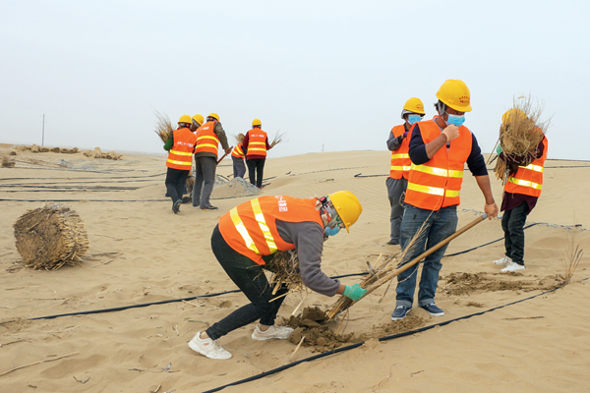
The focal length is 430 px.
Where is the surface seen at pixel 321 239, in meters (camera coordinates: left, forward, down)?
(-0.17, 2.71, 0.27)

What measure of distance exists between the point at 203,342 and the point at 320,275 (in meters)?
1.02

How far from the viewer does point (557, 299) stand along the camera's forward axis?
3.82 meters

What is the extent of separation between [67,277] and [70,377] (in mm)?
2200

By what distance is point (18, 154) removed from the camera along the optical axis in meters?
24.3

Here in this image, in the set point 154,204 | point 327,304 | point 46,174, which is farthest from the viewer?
point 46,174

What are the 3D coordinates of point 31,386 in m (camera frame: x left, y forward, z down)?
(1.61, 2.61, 1.16)

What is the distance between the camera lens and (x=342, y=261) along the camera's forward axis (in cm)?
577

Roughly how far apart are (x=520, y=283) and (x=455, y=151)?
6.21 ft

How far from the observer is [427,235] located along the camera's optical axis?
11.5ft

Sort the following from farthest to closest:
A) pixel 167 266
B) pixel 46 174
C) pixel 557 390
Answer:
pixel 46 174 → pixel 167 266 → pixel 557 390

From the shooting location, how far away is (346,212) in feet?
9.37

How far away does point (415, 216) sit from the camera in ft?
11.4

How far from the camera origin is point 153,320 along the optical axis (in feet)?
12.0

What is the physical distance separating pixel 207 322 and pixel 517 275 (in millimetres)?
3464

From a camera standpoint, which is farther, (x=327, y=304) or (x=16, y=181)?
(x=16, y=181)

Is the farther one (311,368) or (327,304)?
(327,304)

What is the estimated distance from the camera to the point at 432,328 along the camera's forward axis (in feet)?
10.8

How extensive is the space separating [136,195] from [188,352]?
371 inches

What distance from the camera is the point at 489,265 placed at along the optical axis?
5422 mm

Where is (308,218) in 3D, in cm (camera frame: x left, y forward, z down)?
(-9, 273, 14)

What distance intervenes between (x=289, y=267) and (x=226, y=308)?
1.23m
